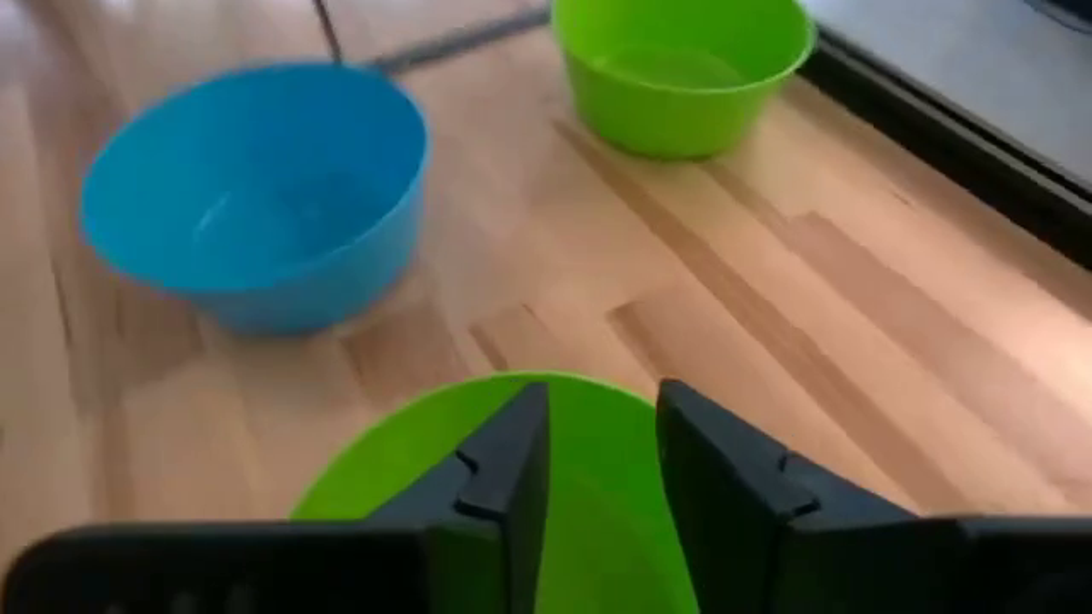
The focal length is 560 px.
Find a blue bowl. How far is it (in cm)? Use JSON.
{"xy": [251, 186], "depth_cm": 24.8}
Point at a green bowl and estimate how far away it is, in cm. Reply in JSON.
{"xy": [679, 62], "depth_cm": 30.9}
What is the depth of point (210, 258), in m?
0.227
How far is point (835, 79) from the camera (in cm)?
29.3
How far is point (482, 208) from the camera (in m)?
0.250
